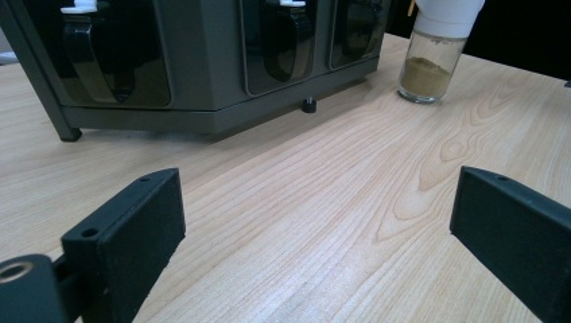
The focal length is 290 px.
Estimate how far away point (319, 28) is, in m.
0.282
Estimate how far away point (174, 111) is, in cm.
24.0
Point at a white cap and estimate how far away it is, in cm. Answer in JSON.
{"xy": [449, 15], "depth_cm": 31.3}
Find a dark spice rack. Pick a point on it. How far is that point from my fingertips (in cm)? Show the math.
Where the fingertips would meet: pixel (310, 181), depth ≈ 11.4 cm
Dark spice rack: pixel (202, 61), depth ≈ 21.3 cm
Ahead = object depth − fingertip depth = 21.3 − 11.4 = 9.9 cm
Right of the fingertips ≈ -7.0 cm
Down from the fingertips ≈ -8.1 cm
Distance = √(ahead² + right² + down²) = √(9.9² + (-7.0)² + (-8.1)²) = 14.6 cm
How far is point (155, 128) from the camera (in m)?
0.251
